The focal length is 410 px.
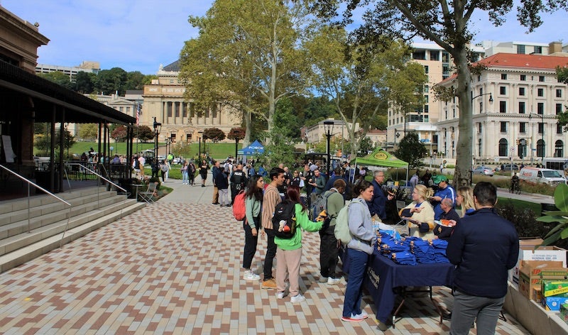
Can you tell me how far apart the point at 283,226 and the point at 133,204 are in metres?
12.1

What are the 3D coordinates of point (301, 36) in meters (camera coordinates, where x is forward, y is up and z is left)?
(34.50, 11.09, -1.47)

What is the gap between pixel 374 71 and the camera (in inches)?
1567

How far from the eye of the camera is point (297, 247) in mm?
5918

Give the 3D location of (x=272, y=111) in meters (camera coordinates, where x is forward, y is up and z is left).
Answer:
(35.06, 4.80, 0.95)

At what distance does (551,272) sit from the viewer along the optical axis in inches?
198

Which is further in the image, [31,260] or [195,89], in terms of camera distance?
[195,89]

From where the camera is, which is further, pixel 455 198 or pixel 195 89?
pixel 195 89

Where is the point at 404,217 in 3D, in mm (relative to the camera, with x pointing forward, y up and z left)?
(7094, -871, -2095)

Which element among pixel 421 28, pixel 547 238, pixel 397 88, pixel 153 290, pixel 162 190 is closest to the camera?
pixel 547 238

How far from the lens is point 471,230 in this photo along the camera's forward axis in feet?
12.0

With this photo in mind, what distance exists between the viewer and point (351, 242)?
529cm

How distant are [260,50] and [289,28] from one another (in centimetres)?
337

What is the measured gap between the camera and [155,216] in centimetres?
1452

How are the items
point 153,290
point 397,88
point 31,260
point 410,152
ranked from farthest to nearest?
1. point 397,88
2. point 410,152
3. point 31,260
4. point 153,290

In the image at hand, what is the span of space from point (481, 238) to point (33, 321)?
5318 millimetres

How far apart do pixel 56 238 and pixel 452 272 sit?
27.8 ft

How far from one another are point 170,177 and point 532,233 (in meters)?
31.1

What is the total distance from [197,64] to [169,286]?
32.7m

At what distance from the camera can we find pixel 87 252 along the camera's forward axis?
8953 millimetres

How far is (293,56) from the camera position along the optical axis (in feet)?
109

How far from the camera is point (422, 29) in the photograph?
14.7 m

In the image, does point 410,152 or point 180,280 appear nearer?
point 180,280
